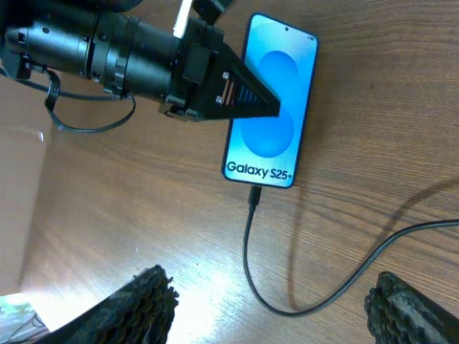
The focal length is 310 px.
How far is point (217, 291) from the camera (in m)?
0.368
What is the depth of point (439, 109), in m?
0.251
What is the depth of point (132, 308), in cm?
7.1
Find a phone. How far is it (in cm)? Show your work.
Location: (281, 47)
Endpoints: (256, 184), (285, 24)
Size in pixels = √((285 - 256)² + (184 - 24)²) = 163 px
Physical size ≈ 15.5 cm
Depth = focal length × physical size / size in pixels = 310 × 15.5 / 163 = 29.5 cm
